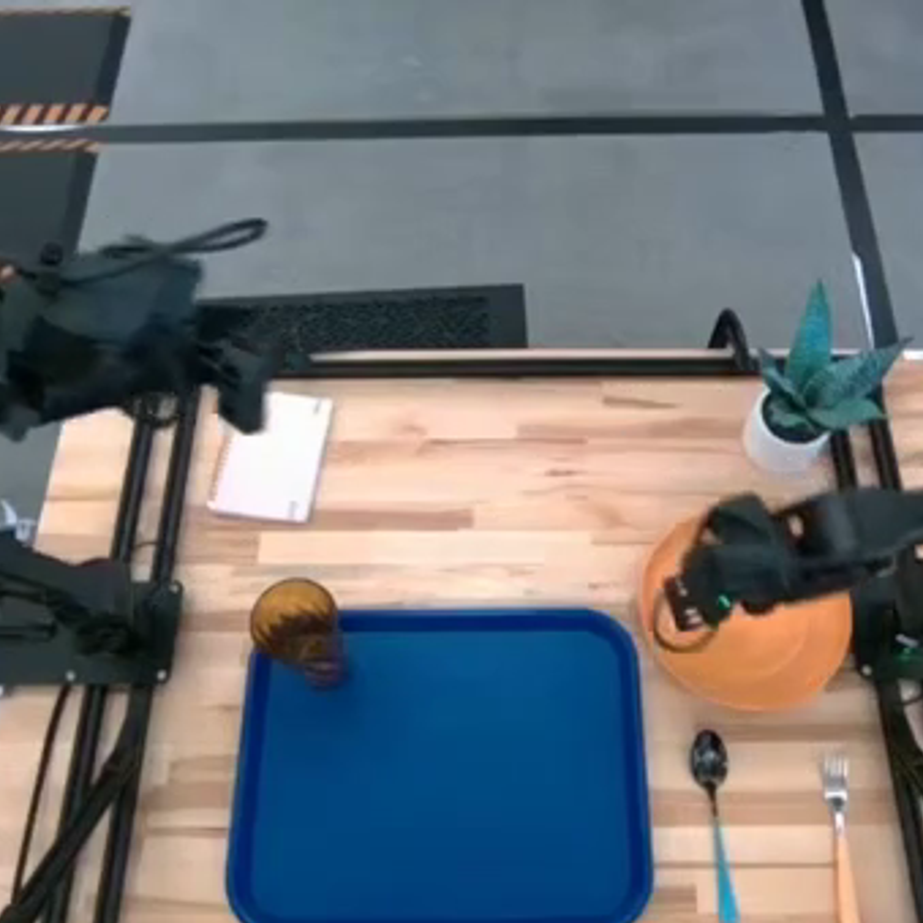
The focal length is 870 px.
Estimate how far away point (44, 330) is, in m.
0.500
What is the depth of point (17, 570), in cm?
81.0
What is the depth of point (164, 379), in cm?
61.4
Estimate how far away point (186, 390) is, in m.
0.640
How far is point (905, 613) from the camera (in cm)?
90.6
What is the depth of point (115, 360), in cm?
58.3
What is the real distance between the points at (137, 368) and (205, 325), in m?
0.112
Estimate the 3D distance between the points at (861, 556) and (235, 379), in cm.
49.2
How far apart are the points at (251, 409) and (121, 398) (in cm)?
8.9
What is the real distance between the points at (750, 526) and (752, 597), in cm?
11.4
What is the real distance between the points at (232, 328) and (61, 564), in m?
0.338
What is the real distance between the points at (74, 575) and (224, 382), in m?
0.403
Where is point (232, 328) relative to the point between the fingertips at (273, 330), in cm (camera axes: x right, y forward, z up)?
-3.5, 0.4, 0.3
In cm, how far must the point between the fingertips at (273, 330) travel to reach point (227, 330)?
3.9
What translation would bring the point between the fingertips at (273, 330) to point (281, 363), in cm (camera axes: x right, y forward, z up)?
1.4, -3.0, -3.1
